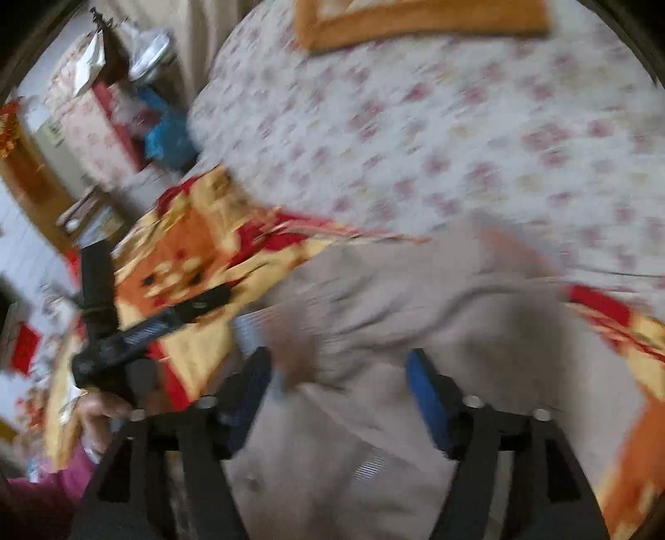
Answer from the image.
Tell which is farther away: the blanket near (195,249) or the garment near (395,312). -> The blanket.
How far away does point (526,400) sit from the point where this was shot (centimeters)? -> 16.0cm.
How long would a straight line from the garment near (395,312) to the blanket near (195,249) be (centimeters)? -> 43.6cm.
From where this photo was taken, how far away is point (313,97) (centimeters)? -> 35.5cm.
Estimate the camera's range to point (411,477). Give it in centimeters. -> 15.3cm.
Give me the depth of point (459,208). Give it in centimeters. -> 28.1cm.
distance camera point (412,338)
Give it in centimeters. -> 23.8cm.
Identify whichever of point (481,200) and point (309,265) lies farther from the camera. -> Point (309,265).
